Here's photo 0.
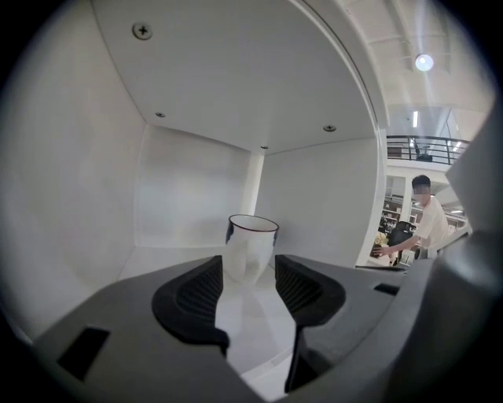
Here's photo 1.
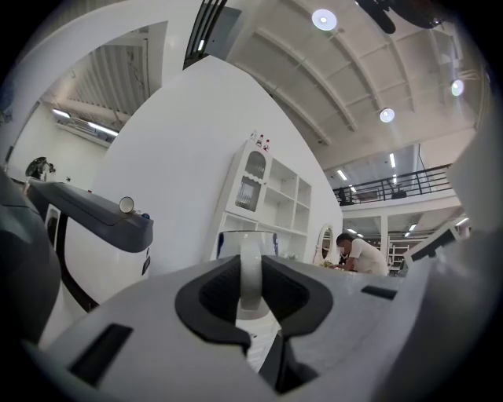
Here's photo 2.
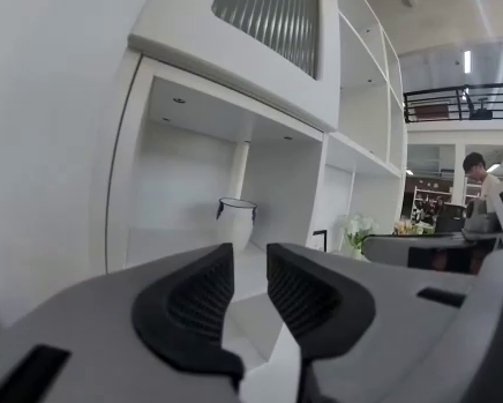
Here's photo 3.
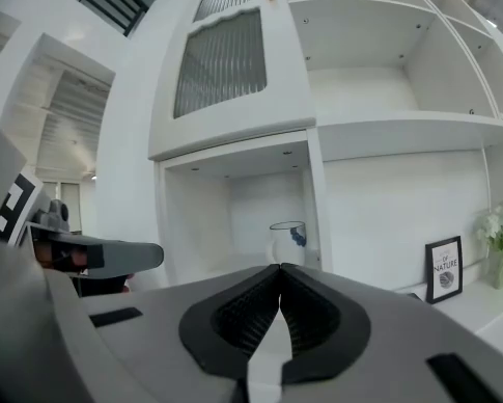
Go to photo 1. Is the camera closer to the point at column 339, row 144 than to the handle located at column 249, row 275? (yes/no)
No.
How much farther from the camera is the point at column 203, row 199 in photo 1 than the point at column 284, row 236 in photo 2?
642 mm.
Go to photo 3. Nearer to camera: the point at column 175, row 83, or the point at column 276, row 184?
The point at column 175, row 83.
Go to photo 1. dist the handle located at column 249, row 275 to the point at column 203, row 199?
971 mm.
